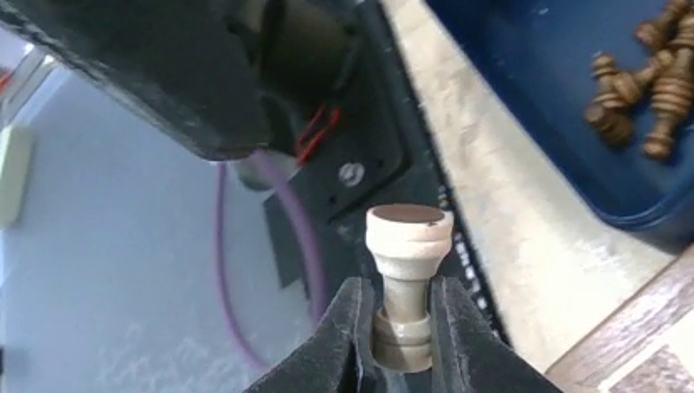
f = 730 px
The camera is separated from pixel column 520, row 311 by 0.338 metres.
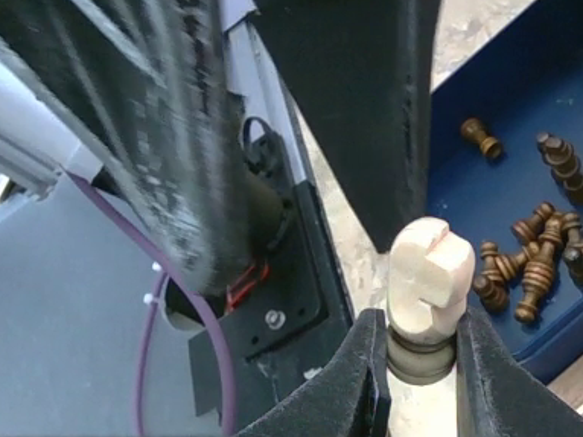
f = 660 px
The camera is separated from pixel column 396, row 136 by 0.132 metres.
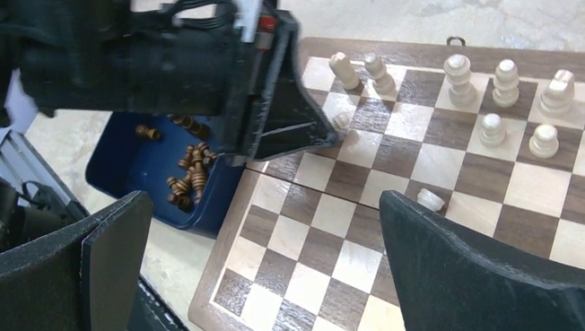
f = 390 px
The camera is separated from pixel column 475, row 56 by 0.301 metres.
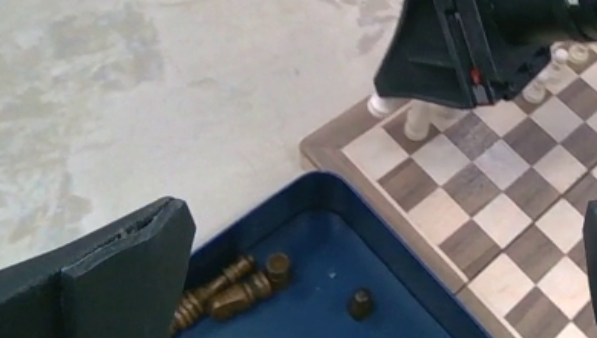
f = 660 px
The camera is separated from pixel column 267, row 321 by 0.417 metres.
